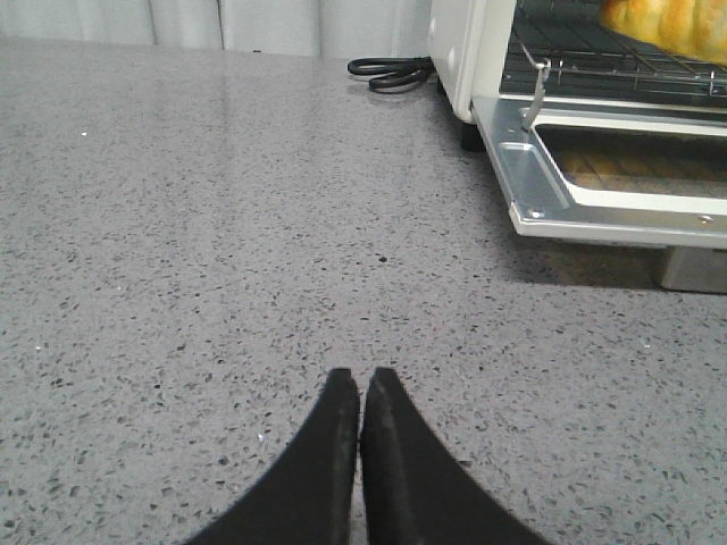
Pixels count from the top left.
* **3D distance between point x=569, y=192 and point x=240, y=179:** 7.4 in
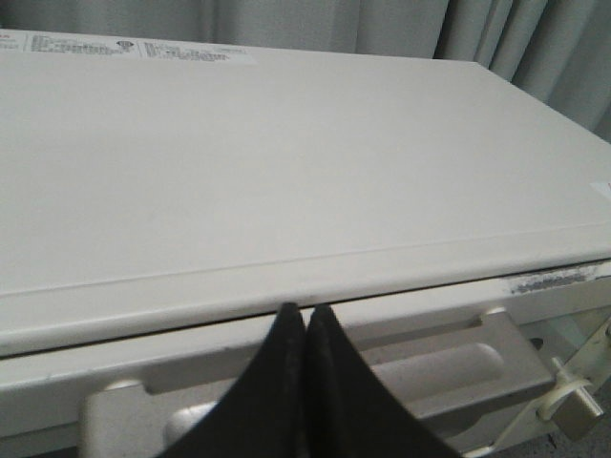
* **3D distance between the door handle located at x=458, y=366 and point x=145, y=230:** 3.9 in
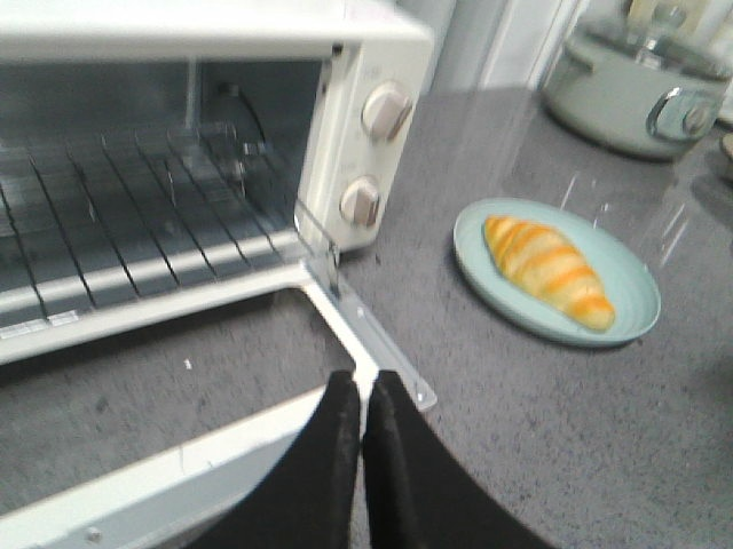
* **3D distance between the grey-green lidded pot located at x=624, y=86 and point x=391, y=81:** 20.5 in
